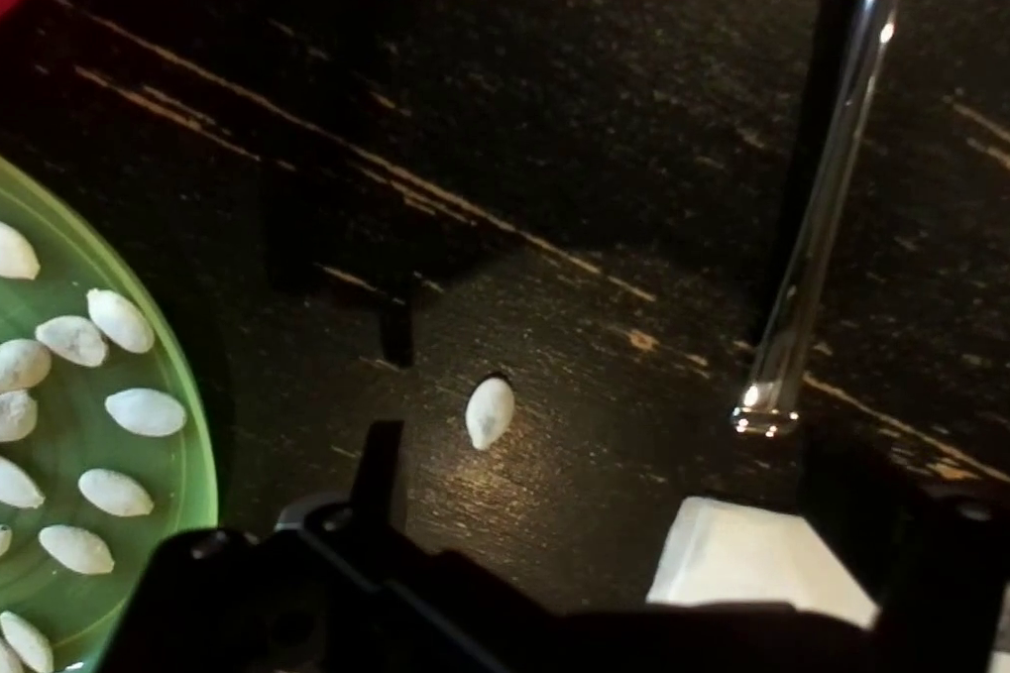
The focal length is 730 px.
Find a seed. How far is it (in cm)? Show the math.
Pixel: (72, 545)
Endpoints: (41, 531), (113, 567)
Size in the image = sqrt((113 - 41)^2 + (567 - 531)^2) = 80 px
Physical size: about 2.1 cm
Distance = focal length * physical size / size in the image = 730 * 2.1 / 80 = 19.2 cm
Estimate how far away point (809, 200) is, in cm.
17.7
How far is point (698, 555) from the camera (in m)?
0.210
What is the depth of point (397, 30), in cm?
16.6
